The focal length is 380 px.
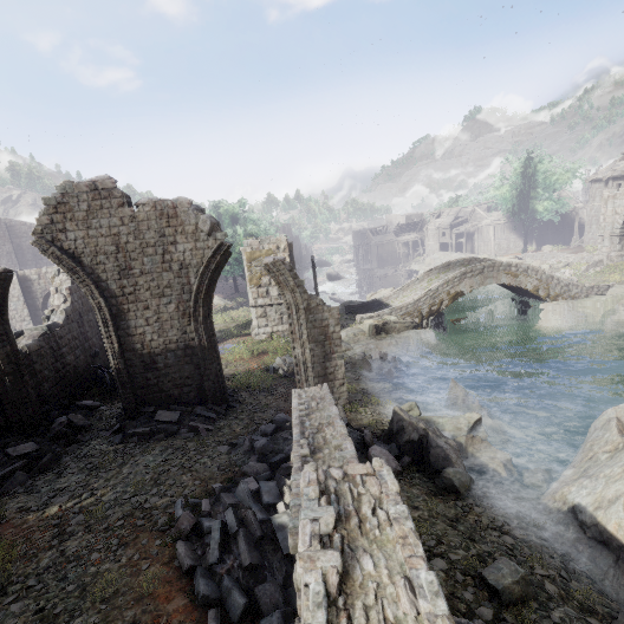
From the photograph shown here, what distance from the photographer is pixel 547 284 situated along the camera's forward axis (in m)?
27.3

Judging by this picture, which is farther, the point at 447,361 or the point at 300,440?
the point at 447,361

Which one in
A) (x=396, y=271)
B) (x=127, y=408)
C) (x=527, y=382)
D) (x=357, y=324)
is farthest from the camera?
(x=396, y=271)

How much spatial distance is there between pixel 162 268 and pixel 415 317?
18885mm

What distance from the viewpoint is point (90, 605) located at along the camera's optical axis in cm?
575

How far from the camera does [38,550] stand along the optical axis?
7156 mm

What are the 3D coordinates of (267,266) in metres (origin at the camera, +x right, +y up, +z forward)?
(-1.42, 1.45, 12.53)

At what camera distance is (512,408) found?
1546cm

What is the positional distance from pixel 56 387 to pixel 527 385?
2139 cm

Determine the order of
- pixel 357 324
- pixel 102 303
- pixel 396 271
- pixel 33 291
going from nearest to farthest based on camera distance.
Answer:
pixel 102 303 → pixel 357 324 → pixel 33 291 → pixel 396 271

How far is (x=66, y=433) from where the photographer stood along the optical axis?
12.3m

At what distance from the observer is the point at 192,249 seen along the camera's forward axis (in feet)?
39.3

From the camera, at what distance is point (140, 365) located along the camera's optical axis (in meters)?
12.5

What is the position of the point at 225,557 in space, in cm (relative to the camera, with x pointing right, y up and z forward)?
(-147, -419, 631)

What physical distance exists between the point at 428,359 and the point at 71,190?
60.4ft

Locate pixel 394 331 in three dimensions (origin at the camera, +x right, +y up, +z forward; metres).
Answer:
(5.50, -1.36, 24.83)

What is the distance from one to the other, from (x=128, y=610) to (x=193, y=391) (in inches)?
300

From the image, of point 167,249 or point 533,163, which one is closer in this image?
point 167,249

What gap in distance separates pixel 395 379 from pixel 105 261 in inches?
515

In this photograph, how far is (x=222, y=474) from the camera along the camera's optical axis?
366 inches

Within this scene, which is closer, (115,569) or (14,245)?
(115,569)

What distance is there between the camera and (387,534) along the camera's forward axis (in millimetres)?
2717

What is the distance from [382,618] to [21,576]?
299 inches
